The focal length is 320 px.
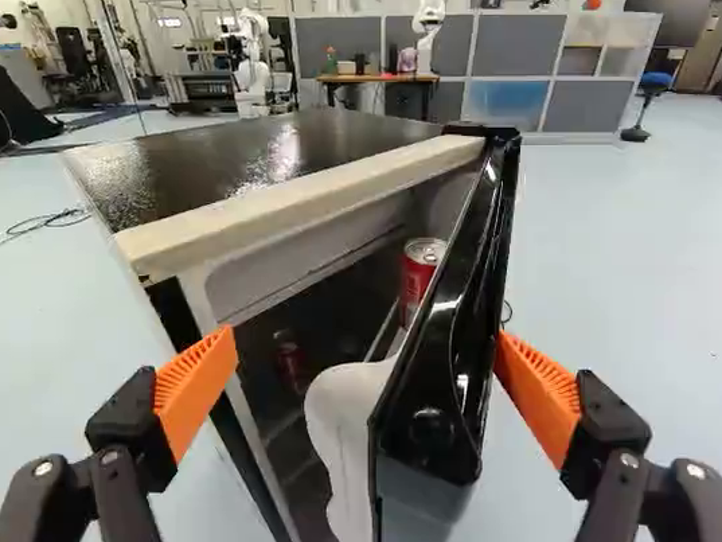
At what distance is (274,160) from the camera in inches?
14.31

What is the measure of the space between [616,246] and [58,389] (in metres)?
2.532

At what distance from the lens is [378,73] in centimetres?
296.5

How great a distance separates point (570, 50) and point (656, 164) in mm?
1364

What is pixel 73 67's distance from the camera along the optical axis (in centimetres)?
554.7

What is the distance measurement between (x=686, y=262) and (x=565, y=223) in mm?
605

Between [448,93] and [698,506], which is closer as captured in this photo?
[698,506]

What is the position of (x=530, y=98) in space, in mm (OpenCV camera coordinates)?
(1776, -1798, 3281)

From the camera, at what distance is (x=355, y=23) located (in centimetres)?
284.5

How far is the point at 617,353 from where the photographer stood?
113.0 cm

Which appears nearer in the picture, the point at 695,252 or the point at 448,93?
the point at 695,252

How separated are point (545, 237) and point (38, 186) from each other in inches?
151.93

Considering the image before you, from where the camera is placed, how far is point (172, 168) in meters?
0.349

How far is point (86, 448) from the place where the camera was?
0.874m

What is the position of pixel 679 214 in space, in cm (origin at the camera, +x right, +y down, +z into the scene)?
(209.7, -37.1, 202.1)

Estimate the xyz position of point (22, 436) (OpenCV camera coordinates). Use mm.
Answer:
(-962, 470, 899)

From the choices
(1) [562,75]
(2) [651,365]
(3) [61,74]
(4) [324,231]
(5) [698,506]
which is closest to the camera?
(5) [698,506]

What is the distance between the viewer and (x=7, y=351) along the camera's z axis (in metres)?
1.168

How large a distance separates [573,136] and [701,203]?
164.4cm

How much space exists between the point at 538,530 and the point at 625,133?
14.286ft

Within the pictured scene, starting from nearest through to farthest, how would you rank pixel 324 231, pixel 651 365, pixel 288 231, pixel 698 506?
pixel 698 506 < pixel 288 231 < pixel 324 231 < pixel 651 365

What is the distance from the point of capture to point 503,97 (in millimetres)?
3297
